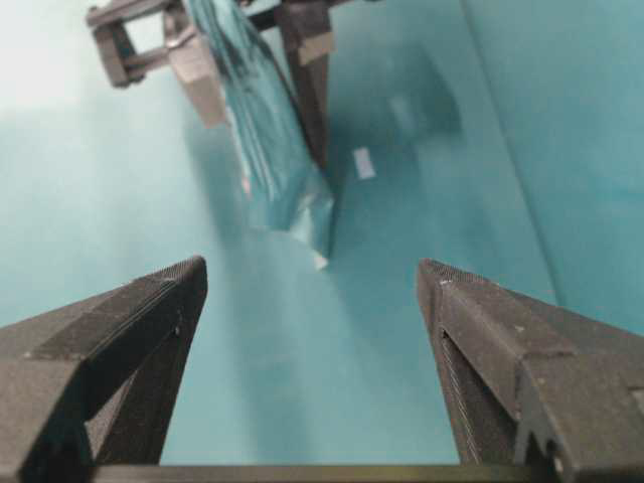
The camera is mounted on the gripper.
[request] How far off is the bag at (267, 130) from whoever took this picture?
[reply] 0.300 m
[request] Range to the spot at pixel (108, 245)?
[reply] 0.393 m
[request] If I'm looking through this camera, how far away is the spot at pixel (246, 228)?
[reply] 0.391 m
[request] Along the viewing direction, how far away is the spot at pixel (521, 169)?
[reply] 0.390 m
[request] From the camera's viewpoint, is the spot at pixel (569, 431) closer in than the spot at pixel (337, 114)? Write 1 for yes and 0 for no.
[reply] 1
